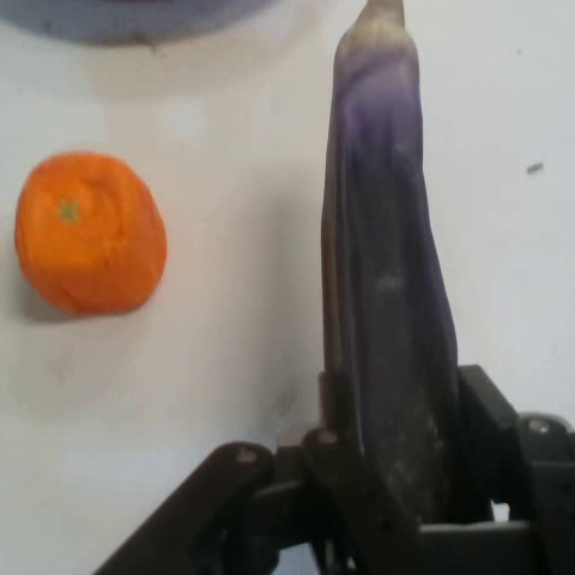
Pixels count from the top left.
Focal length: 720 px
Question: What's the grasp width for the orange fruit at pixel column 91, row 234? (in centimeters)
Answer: It's about 6.6 centimeters across.

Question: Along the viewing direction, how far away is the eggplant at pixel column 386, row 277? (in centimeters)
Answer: The depth is 17.5 centimeters.

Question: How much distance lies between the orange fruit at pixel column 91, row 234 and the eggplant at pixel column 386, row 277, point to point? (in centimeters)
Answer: It's about 14.3 centimeters.

